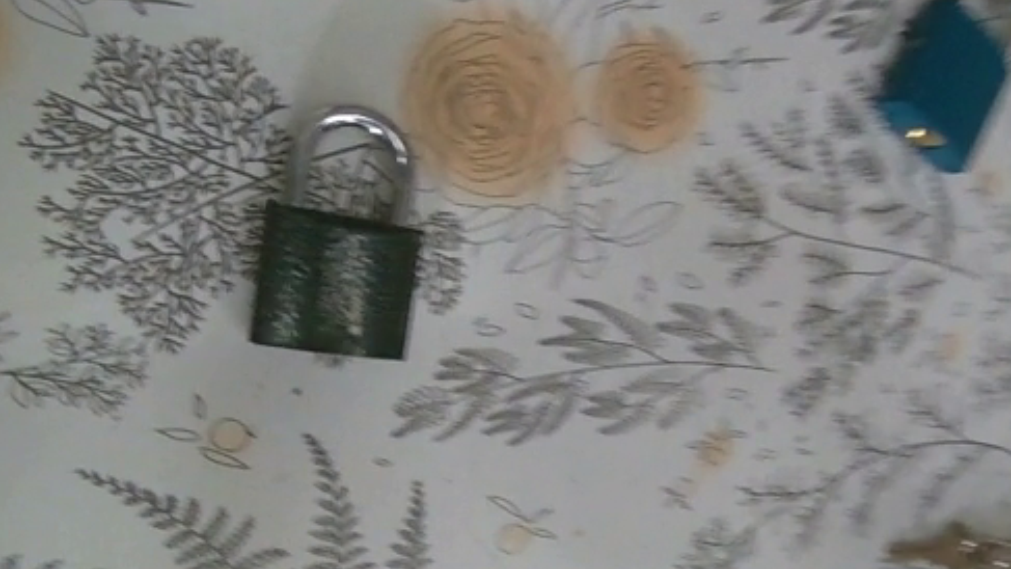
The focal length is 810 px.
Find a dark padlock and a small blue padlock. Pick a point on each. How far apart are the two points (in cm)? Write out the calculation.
Dark padlock: at (339, 260), depth ≈ 16.2 cm
Small blue padlock: at (943, 73), depth ≈ 22.8 cm
Difference in the image plane ≈ 16.4 cm
Depth difference = 22.8 - 16.2 = 6.6 cm
Distance = √(difference in the image plane² + depth difference²) = √(16.4² + 6.6²) = 17.7 cm
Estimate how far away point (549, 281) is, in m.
0.197
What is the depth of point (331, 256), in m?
0.161
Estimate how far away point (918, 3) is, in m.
0.235
